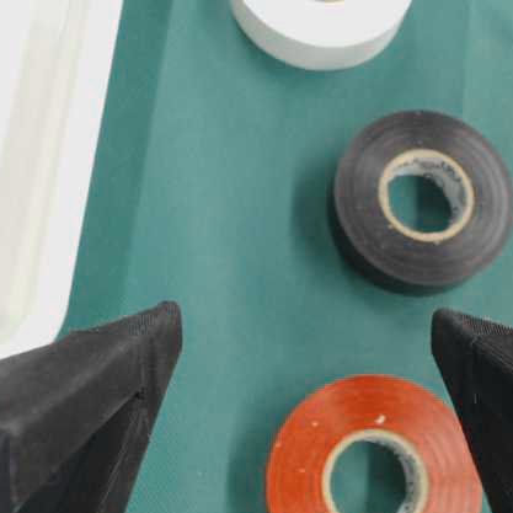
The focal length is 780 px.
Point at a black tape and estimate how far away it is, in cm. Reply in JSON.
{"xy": [396, 258], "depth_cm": 28.4}
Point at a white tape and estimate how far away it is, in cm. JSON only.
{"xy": [309, 33], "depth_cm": 30.1}
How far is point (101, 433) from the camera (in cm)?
13.8
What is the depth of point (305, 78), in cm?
31.6
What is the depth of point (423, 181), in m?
0.312
